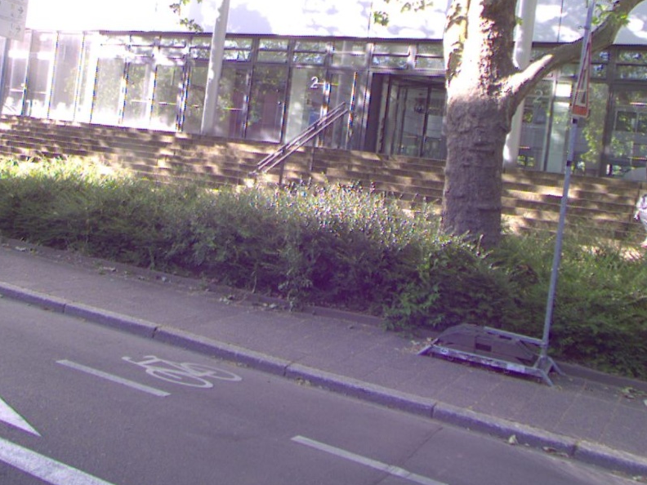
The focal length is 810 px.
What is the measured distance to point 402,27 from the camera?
72.0ft

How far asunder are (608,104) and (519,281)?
69.8 feet

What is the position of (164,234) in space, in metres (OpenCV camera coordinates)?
(-2.00, -0.09, 10.01)

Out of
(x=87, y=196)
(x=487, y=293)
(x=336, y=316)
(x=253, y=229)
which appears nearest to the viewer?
(x=487, y=293)

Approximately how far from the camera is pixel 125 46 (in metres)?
26.2

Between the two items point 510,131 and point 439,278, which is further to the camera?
point 510,131

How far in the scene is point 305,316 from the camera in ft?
29.0

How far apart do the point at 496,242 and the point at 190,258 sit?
3535mm

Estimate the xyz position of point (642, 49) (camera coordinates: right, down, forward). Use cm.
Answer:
(746, -442, 1981)

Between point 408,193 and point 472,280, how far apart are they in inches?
313

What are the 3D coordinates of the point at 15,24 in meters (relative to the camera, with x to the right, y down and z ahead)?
(-4.29, -2.92, 10.65)

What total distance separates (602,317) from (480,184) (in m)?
1.81

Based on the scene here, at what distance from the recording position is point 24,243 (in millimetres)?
10786

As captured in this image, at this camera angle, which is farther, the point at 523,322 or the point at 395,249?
the point at 395,249

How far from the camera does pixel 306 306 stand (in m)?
8.96

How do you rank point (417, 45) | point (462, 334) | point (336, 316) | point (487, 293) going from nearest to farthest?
1. point (462, 334)
2. point (487, 293)
3. point (336, 316)
4. point (417, 45)

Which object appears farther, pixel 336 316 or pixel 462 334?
pixel 336 316

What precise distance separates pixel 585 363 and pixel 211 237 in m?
4.09

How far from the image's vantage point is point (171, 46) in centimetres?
3018

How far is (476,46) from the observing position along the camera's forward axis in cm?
881

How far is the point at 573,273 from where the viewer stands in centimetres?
841

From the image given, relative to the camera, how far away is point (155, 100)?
29.4m

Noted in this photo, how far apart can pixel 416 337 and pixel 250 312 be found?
1.73 metres
